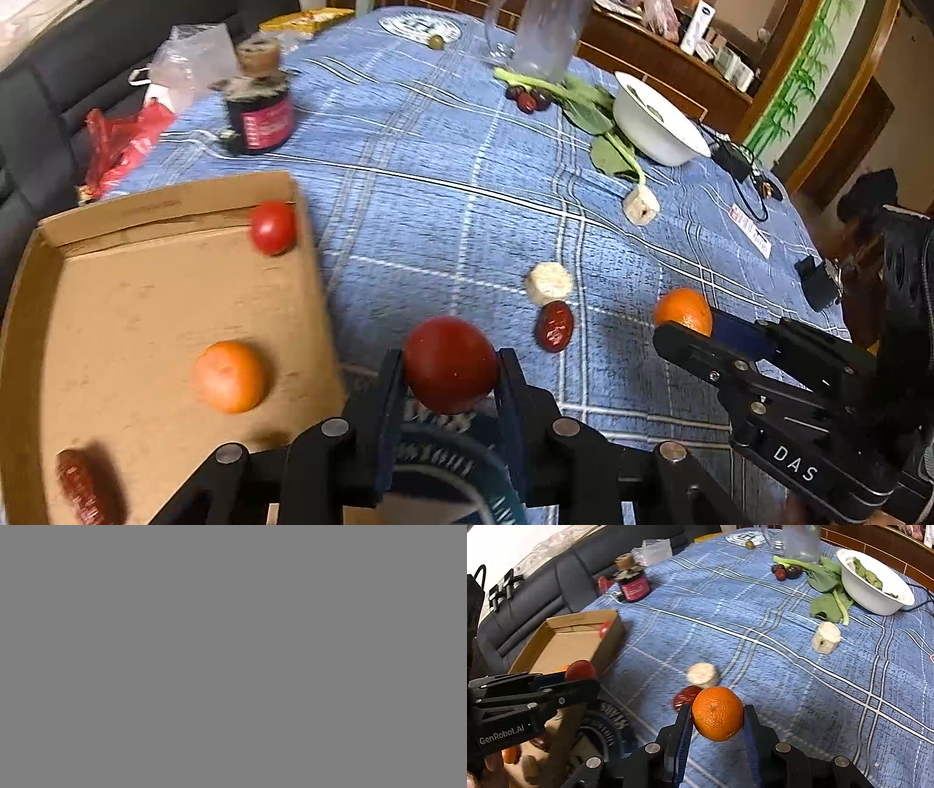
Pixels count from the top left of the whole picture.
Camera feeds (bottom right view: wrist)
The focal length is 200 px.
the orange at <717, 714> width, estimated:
1 inch
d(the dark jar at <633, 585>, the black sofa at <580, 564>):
34 inches
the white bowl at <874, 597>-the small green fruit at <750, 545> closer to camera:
the white bowl
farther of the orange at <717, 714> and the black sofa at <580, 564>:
the black sofa
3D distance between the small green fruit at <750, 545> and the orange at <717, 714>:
18 inches
